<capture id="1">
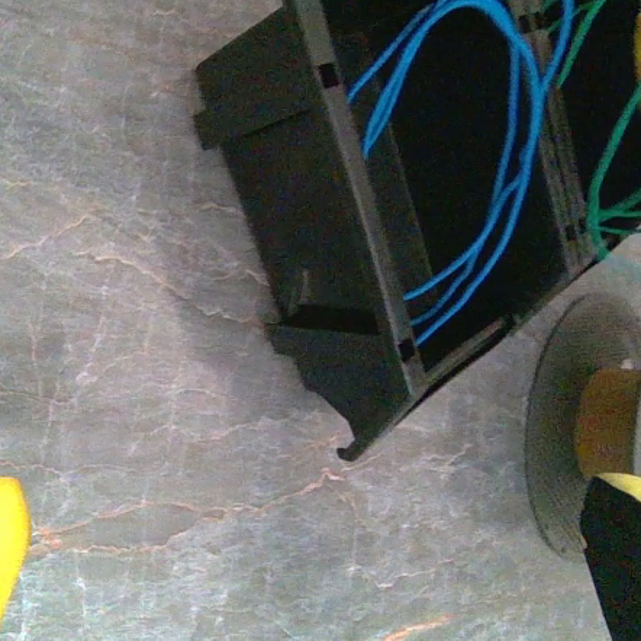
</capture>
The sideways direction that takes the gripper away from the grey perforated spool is left.
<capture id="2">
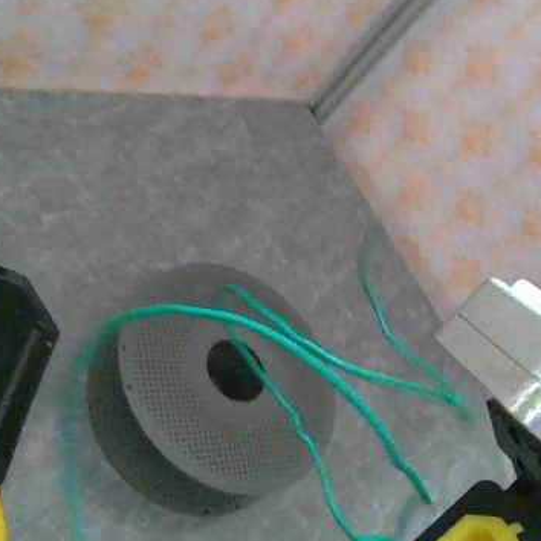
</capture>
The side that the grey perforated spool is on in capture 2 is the left.
